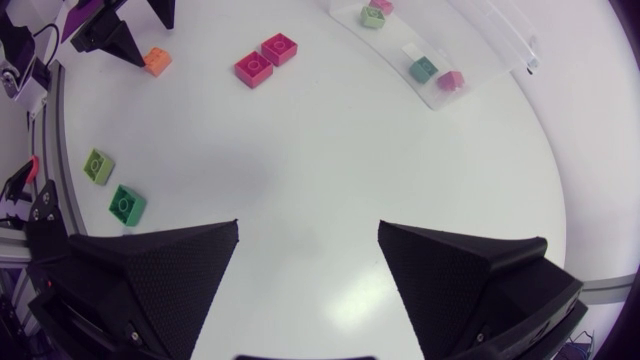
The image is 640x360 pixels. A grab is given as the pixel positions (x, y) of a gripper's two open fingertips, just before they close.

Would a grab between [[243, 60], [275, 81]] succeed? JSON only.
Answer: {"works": true}

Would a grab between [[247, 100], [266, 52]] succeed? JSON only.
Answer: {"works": false, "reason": "blocked"}

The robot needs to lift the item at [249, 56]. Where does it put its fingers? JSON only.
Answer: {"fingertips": [[228, 62], [280, 90]]}

